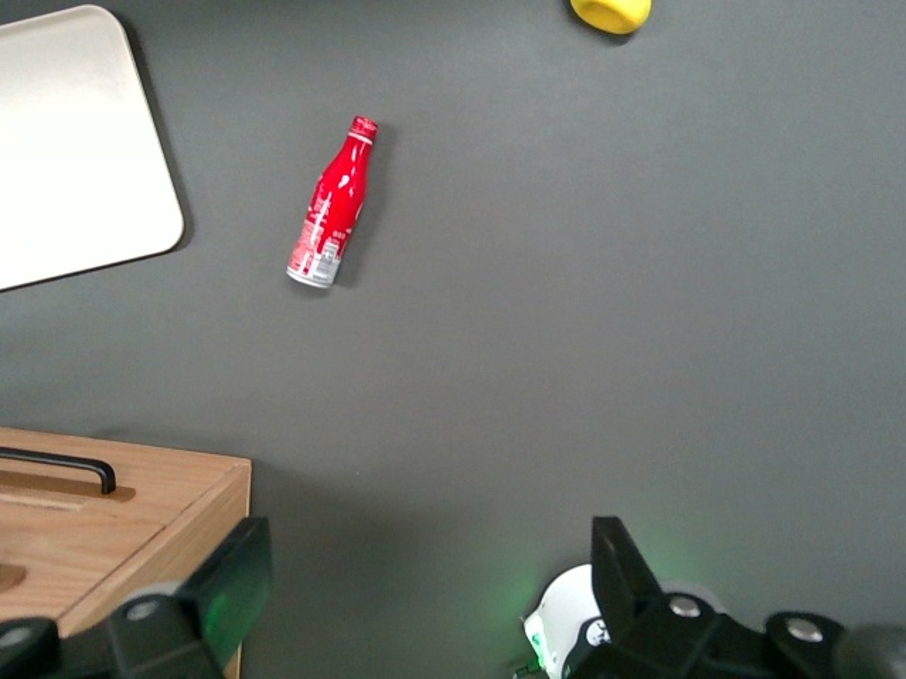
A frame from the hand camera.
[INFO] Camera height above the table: 25.1in
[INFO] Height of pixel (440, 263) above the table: 0.0in
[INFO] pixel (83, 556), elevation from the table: 9.5in
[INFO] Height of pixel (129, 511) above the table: 6.6in
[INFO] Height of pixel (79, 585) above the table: 10.9in
